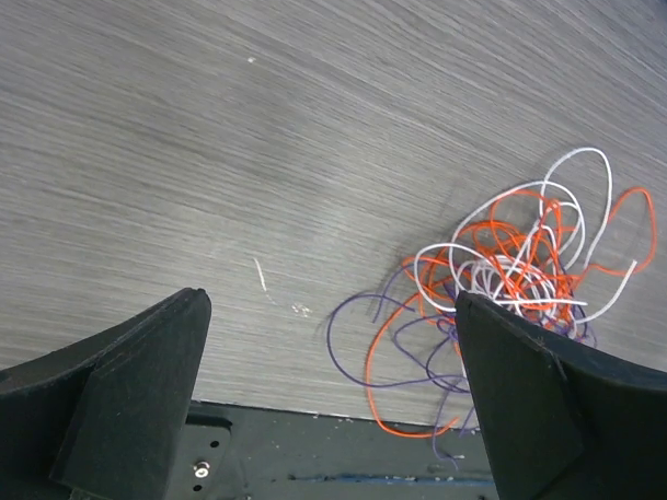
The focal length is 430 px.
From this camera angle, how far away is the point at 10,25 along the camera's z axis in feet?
0.626

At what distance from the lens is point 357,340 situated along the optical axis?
0.317 m

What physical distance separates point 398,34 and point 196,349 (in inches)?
8.09

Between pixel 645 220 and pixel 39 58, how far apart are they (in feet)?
1.471

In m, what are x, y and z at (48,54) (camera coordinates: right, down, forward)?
(-0.132, -0.091, 0.198)

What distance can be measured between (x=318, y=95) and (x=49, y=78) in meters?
0.132

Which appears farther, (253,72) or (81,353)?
(253,72)

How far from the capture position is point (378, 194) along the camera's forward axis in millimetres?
278

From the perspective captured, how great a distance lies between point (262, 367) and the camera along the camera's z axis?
0.299 meters

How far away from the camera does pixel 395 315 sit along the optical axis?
1.047 ft

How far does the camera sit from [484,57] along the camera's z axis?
0.266 metres

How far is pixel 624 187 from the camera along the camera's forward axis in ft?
1.136

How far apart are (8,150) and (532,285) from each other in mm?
336

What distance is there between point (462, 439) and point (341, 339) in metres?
0.181

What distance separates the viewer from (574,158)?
0.318 metres

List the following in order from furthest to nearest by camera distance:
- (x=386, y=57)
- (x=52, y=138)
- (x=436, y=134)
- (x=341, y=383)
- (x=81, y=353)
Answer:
(x=341, y=383) → (x=436, y=134) → (x=386, y=57) → (x=52, y=138) → (x=81, y=353)

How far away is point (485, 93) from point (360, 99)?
0.087 m

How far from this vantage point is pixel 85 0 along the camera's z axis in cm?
19.5

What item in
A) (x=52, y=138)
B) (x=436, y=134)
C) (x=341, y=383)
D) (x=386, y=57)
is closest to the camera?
(x=52, y=138)

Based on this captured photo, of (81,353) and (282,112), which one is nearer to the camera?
(81,353)

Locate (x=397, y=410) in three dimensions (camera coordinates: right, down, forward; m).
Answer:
(0.053, 0.134, 0.356)

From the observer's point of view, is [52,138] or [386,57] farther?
[386,57]

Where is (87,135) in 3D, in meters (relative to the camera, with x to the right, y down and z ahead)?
(-0.123, -0.058, 0.215)
